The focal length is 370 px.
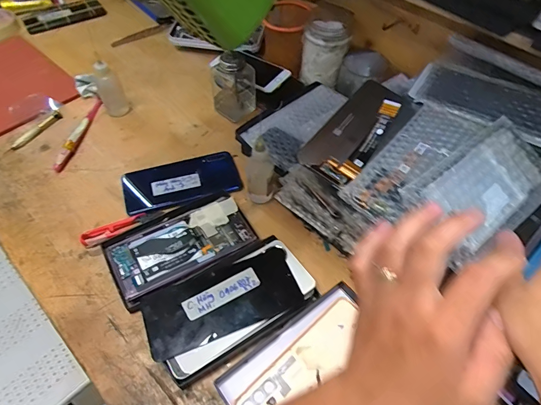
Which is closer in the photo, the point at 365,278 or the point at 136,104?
the point at 365,278

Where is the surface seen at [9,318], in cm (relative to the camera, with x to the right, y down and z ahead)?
(-47.1, 21.0, 65.8)

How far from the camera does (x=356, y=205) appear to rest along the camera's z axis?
0.328 meters

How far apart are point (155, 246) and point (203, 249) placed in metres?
0.054

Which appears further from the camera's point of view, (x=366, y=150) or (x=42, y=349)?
(x=42, y=349)

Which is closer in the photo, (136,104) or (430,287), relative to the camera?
(430,287)

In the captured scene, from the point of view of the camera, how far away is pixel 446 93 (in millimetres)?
412

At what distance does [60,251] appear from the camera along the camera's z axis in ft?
1.427

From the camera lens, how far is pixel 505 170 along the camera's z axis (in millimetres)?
351

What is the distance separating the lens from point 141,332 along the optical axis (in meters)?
0.386

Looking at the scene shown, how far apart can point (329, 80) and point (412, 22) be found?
14.4 centimetres

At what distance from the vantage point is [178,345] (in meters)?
0.361

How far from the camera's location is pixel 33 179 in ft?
1.618

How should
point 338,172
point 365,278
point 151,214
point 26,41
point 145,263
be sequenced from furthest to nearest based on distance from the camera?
point 26,41 → point 151,214 → point 145,263 → point 338,172 → point 365,278

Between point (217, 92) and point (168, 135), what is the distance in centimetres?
10.6

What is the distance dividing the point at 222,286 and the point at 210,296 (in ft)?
0.055

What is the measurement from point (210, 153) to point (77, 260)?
229mm

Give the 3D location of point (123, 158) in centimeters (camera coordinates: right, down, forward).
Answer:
(-21.2, -6.3, 52.7)

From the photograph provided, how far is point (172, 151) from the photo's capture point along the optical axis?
0.544 meters

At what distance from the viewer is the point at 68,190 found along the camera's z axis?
1.607ft

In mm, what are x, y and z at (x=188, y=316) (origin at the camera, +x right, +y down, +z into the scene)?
(-85, 118, 380)

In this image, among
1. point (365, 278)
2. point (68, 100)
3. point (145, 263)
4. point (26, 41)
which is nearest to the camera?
point (365, 278)

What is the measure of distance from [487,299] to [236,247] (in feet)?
0.907
